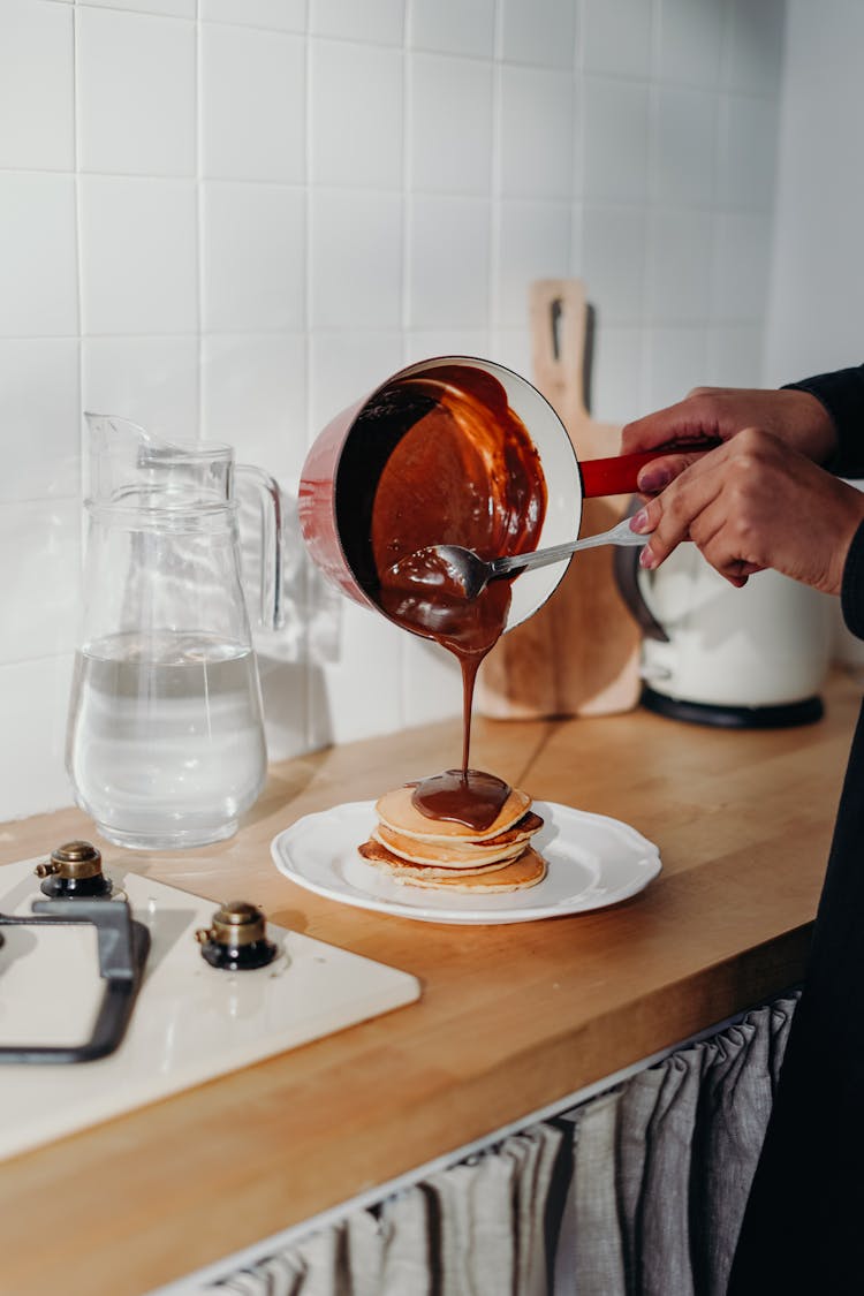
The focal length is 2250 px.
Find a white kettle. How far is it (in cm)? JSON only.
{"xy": [727, 642], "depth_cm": 172.1}
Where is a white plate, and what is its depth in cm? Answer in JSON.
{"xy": [562, 843], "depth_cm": 140.9}
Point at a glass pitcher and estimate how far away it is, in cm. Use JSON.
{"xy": [167, 641], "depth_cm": 139.1}
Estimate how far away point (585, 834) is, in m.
1.416
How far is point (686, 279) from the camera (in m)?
1.877
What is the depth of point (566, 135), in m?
1.736
